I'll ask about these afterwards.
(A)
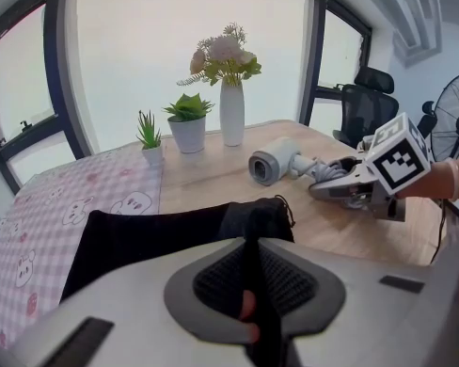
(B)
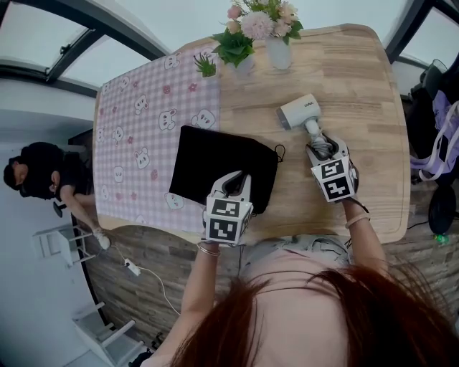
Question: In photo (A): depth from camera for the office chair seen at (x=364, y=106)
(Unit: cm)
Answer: Roughly 71 cm.

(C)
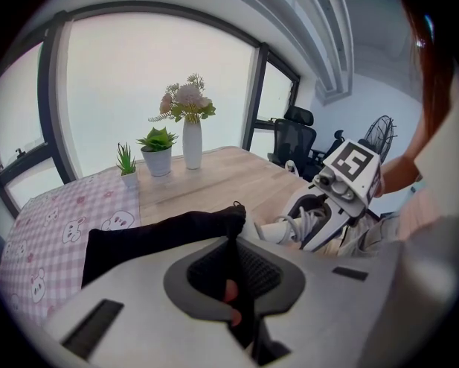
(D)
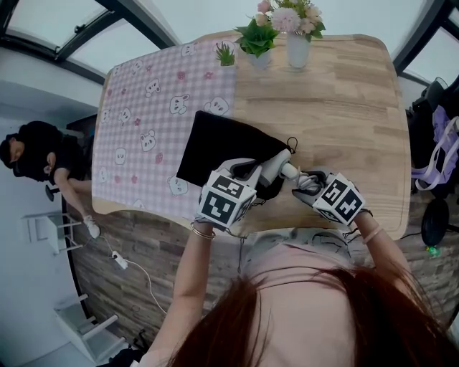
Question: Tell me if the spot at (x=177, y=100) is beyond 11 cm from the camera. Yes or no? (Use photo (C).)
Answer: yes

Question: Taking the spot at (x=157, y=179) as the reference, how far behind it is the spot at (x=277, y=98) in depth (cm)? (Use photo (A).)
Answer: Looks like 63 cm.

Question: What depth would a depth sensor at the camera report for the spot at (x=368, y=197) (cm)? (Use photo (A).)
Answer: That's 16 cm.

